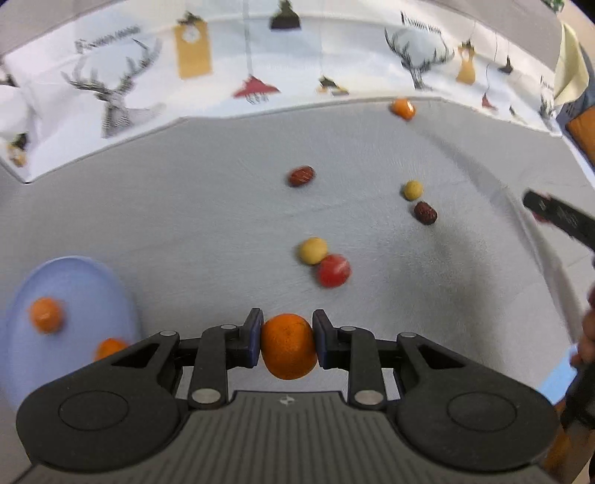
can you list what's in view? a plate, orange fruits, small round yellow and red things, dark wrinkled dried fruits, a printed cloth, black grippers
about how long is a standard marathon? about 42 km
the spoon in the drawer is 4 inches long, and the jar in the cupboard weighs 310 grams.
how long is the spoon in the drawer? 4 inches
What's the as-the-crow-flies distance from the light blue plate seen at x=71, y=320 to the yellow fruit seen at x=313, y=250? 265 mm.
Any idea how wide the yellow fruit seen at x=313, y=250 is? 28 mm.
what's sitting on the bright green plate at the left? the plate is actually light blue; orange fruits are on it
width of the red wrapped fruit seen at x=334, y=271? 34 mm.
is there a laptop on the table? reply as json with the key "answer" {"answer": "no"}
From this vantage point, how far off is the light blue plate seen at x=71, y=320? 212 mm.
